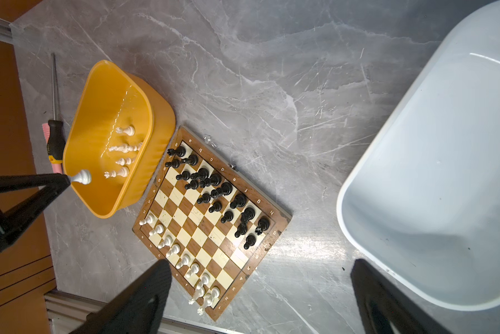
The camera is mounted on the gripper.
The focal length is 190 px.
> The yellow tub at pixel x=119, y=101 or the board at pixel x=206, y=239: which is closer to the fingertips of the gripper?
[A] the yellow tub
[B] the board
[B]
> is the white tub at pixel x=436, y=198 close enough for the fingertips if they can only reach 4 in?
[A] No
[B] Yes
[A]
